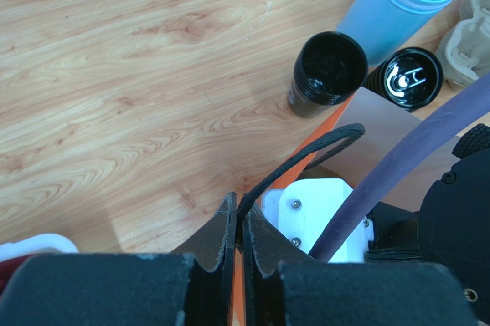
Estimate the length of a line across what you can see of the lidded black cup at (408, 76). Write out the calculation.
True size ≈ 9.0 cm
Edge pixels: (383, 62), (438, 92)
Apparent size = √((438 - 383)² + (92 - 62)²) = 63 px
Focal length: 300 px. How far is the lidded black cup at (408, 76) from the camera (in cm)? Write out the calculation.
Depth = focal length × true size / apparent size = 300 × 9.0 / 63 = 42.9 cm
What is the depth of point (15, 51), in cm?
46.1
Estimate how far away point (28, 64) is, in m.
0.459
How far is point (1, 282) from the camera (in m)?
0.300
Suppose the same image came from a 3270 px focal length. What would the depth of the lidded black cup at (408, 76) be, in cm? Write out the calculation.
Depth = focal length × true size / apparent size = 3270 × 9.0 / 63 = 467.1 cm
